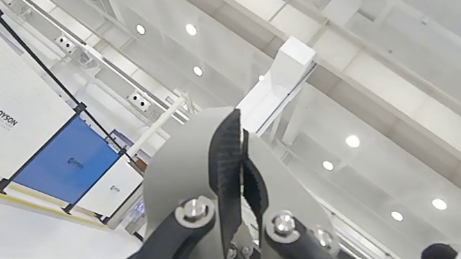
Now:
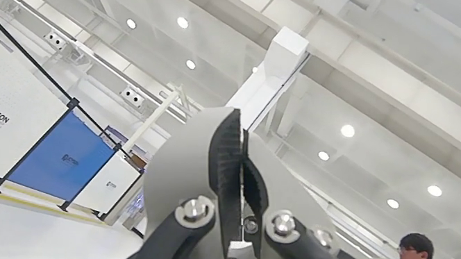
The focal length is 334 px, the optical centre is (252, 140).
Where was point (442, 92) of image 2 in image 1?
[448, 105]
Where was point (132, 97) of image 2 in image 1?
[139, 102]
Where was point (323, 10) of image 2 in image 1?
[330, 20]
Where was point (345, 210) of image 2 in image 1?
[348, 220]
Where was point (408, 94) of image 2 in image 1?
[414, 106]
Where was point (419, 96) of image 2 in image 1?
[425, 109]
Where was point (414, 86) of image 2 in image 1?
[419, 98]
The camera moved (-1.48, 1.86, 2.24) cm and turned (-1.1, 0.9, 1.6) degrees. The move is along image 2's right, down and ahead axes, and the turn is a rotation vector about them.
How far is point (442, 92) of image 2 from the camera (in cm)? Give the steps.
Same point in image 1: (448, 105)
Lens distortion: small
Without the rotation = (448, 105) rotated by (1.1, -0.9, -1.6) degrees = (440, 93)
Disparity in x = 440 - 442 = -2 px, too small to triangulate
Depth ≈ 472.7 cm
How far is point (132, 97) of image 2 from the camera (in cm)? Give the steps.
Same point in image 1: (139, 102)
Lens distortion: small
Without the rotation = (139, 102) rotated by (1.1, -0.9, -1.6) degrees = (132, 99)
Disparity in y = 99 - 97 = 2 px, too small to triangulate
Depth ≈ 694.9 cm
